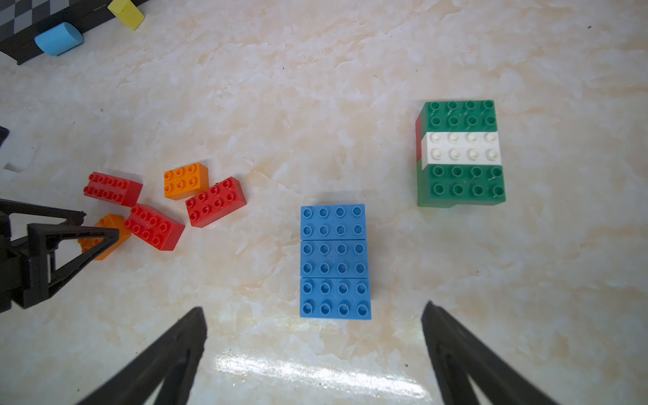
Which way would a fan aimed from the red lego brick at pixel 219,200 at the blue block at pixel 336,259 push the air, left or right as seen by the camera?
right

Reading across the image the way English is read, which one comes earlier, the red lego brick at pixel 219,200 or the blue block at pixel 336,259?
the red lego brick

